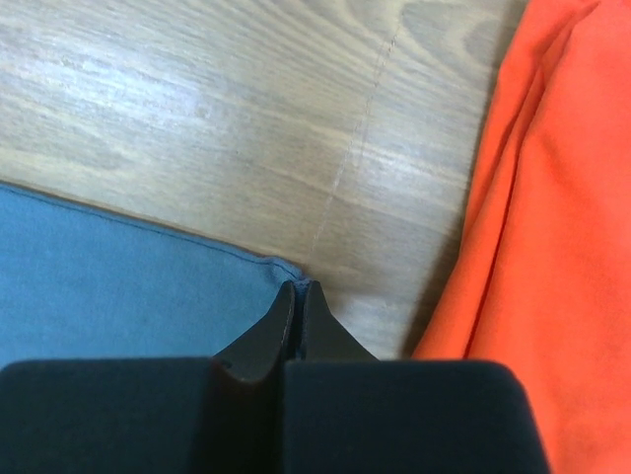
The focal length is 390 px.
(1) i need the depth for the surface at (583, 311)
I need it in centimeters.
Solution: approx. 13.9 centimeters
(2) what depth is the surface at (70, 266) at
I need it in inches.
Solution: approx. 5.8 inches
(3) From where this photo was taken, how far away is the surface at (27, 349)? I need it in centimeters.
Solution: approx. 15.3 centimeters
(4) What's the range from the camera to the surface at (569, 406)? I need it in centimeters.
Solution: approx. 14.9 centimeters
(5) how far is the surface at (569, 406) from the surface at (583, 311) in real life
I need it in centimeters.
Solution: approx. 4.0 centimeters
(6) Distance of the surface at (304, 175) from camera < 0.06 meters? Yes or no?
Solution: no
